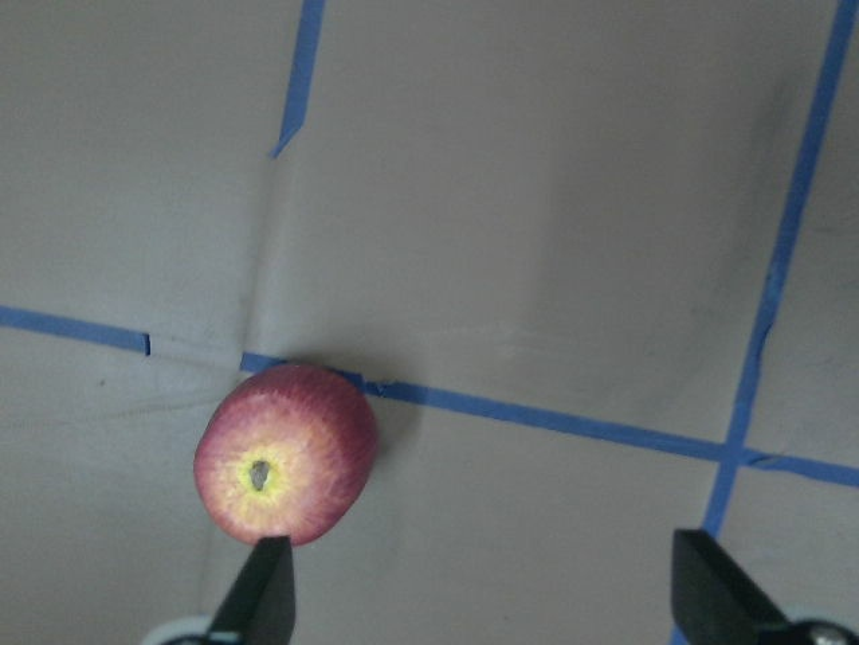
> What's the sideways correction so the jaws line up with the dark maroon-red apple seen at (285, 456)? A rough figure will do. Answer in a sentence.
In the left-right direction, the dark maroon-red apple seen at (285, 456) is displaced from the claw by 7 centimetres to the left.
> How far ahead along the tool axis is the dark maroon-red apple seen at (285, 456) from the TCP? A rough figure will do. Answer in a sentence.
The approach-axis offset between the TCP and the dark maroon-red apple seen at (285, 456) is 9 centimetres.
